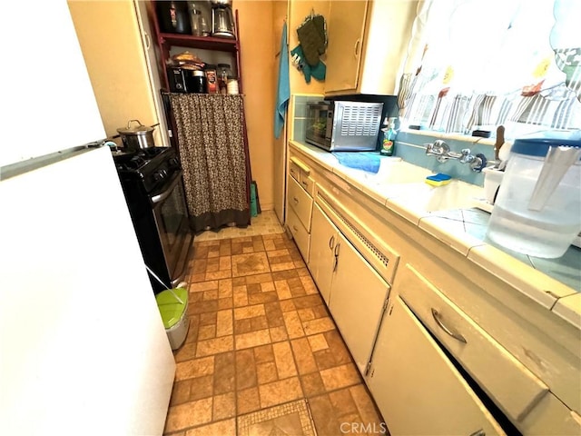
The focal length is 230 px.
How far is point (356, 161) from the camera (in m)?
1.37
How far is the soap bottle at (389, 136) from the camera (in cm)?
147.3
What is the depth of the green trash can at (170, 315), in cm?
124.1
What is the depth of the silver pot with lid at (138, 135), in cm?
143.2
